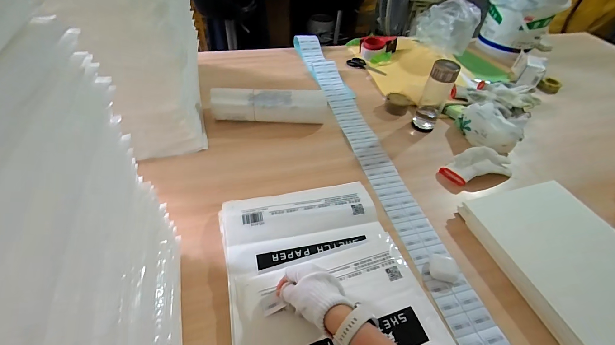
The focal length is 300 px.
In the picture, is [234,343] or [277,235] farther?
[277,235]

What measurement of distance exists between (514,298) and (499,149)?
0.401 meters

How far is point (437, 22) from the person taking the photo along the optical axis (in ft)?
3.520

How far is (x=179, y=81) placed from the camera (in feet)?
2.091

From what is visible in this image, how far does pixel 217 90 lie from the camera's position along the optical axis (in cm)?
76.3

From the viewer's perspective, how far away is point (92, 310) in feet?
0.686

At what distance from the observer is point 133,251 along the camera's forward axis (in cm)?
31.0

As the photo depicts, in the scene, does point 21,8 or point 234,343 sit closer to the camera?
point 21,8

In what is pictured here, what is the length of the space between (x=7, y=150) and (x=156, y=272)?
27.5cm

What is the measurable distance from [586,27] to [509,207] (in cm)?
183.7

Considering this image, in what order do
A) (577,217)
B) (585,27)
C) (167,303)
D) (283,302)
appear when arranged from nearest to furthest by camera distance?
(167,303) < (283,302) < (577,217) < (585,27)

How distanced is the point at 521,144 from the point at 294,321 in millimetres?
770

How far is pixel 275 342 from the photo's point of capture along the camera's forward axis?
17.25 inches

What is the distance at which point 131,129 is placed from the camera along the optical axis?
63.8 centimetres

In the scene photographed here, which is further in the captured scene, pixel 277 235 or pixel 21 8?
pixel 277 235

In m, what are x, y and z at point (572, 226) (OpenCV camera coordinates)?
(0.597, 0.121, 0.682)

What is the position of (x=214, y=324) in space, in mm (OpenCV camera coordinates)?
(-144, 235, 469)

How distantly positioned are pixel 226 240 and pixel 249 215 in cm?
6.0

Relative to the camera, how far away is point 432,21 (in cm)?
109.4

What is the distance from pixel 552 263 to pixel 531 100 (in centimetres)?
49.2

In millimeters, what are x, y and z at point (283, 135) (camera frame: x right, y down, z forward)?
(-64, -98, 805)

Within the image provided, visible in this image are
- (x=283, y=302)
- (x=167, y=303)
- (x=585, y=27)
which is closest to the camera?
(x=167, y=303)

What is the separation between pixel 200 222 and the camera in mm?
596
